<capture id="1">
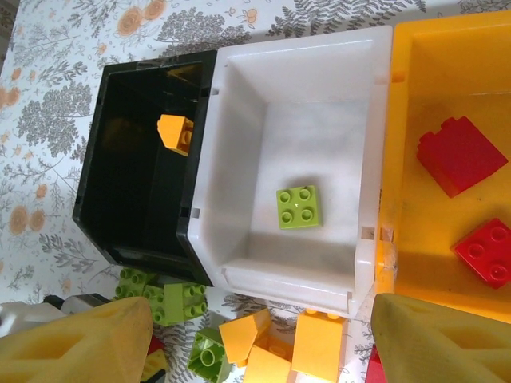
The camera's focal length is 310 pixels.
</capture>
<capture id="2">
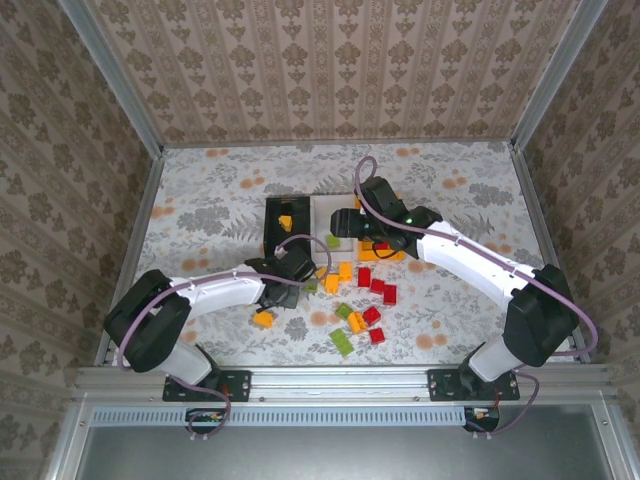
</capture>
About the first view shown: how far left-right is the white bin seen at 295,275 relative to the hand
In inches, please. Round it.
right by 1 in
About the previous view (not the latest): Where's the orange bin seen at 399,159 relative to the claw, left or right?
right
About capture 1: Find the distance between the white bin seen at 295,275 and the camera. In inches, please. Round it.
9 in
